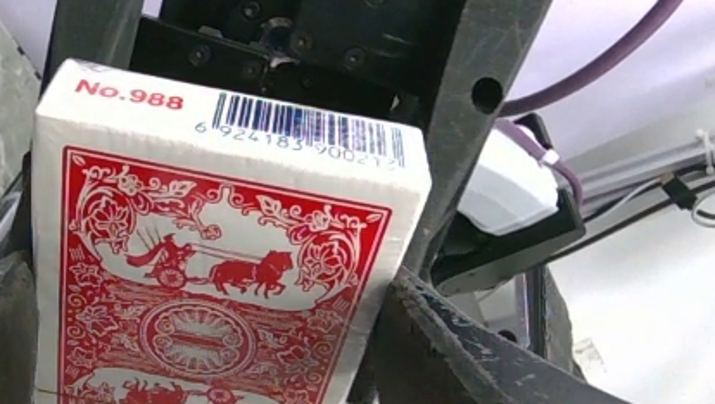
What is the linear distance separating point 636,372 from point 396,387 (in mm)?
1109

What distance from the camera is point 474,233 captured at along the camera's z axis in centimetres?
54.1

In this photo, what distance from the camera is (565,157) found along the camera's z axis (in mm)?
845

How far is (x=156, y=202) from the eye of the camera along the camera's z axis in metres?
0.12

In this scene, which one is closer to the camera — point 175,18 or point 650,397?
point 175,18

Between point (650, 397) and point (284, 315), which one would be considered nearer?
point (284, 315)

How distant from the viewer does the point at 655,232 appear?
3.327ft

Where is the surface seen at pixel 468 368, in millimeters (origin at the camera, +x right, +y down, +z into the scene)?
(13, 20, 95)

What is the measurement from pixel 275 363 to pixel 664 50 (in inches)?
28.71

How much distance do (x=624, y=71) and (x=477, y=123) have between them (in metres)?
0.66

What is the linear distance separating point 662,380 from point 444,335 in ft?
3.75

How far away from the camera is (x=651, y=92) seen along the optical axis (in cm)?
80.4

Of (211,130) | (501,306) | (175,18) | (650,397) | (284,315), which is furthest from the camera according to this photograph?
(650,397)

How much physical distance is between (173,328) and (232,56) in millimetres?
91

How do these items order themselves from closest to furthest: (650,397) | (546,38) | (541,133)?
(541,133) → (546,38) → (650,397)

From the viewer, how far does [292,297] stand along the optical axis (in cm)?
13.4

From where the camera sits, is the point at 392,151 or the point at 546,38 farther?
the point at 546,38

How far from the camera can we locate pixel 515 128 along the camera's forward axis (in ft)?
1.64

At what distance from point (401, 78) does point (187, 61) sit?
0.06 metres

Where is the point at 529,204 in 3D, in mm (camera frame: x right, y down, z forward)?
(109, 1, 504)

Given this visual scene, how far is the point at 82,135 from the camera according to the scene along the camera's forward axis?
0.362 feet

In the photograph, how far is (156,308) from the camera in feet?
0.44

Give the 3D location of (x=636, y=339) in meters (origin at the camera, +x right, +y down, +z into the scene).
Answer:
(0.382, 0.190, 1.109)
